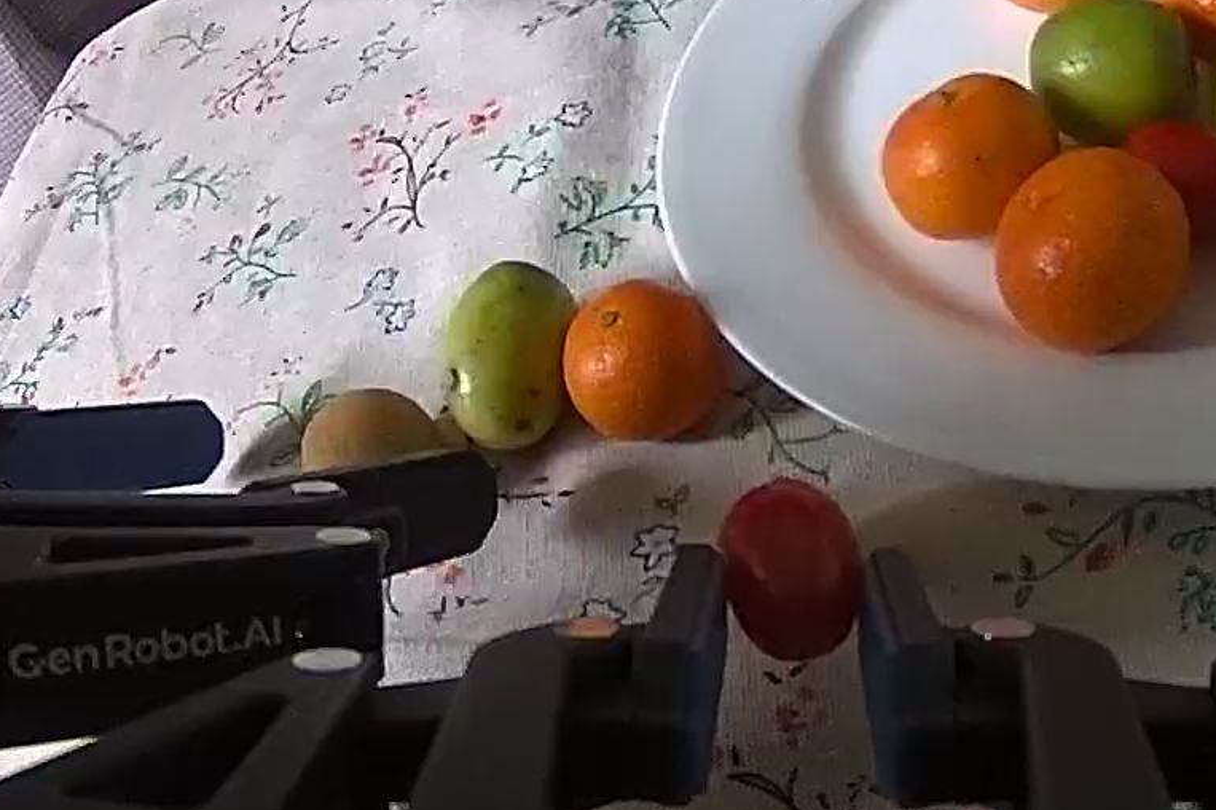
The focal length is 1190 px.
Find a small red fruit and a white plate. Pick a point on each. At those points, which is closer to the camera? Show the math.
Small red fruit: pixel (791, 565), depth ≈ 13.4 cm
White plate: pixel (800, 117), depth ≈ 24.9 cm
Comparison: 13.4 < 24.9
Closer to the camera: small red fruit
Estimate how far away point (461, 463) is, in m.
0.184
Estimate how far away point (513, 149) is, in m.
0.285
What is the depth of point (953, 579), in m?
0.179
